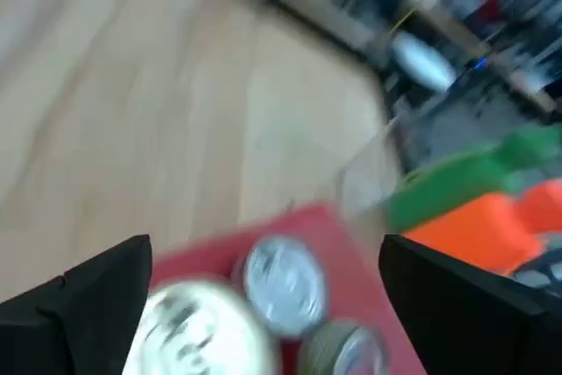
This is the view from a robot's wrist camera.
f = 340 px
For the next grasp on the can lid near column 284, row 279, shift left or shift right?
Right, as far as I can tell.
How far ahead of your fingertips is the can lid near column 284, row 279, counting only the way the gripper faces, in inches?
It's 5.5in.
